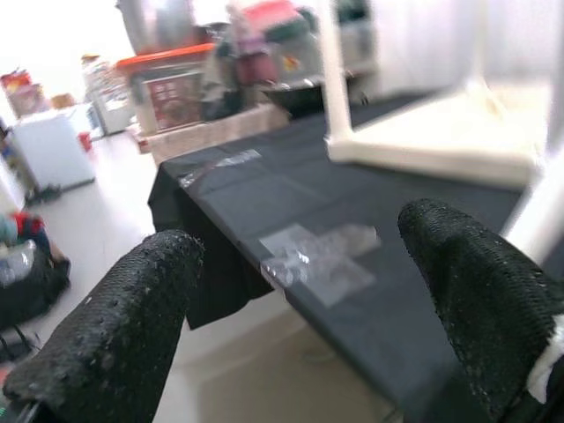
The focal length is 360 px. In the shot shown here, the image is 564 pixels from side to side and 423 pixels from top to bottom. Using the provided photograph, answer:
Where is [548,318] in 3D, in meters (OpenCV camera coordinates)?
(0.042, 0.017, 0.057)

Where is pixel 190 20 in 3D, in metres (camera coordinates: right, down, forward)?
(-0.351, -0.700, 1.307)

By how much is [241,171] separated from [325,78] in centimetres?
23.0

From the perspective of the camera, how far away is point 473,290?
0.236ft

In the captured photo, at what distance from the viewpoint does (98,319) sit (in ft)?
0.20

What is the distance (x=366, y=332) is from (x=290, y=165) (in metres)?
0.45

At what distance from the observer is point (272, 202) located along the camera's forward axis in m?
0.54

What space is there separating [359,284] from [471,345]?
10.20 inches

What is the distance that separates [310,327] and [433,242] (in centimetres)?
25.4

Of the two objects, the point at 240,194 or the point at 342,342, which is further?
the point at 240,194

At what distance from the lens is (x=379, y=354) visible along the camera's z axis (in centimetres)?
24.9

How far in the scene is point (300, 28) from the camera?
110.3cm

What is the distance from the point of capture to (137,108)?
1266 millimetres

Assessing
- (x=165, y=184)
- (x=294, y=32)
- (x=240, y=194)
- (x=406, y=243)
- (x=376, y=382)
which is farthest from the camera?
(x=294, y=32)

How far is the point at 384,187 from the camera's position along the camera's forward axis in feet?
1.71

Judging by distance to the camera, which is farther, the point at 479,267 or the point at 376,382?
the point at 376,382

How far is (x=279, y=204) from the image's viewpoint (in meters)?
0.53

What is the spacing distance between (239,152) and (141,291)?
0.76m

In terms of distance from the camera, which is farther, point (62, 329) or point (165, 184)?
point (165, 184)

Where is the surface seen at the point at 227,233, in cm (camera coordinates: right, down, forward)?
(-8.1, 3.1, 49.8)

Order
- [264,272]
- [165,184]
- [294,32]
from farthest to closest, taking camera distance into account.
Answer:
1. [294,32]
2. [165,184]
3. [264,272]

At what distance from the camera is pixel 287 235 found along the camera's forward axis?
1.451ft

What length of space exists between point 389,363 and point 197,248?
0.19m
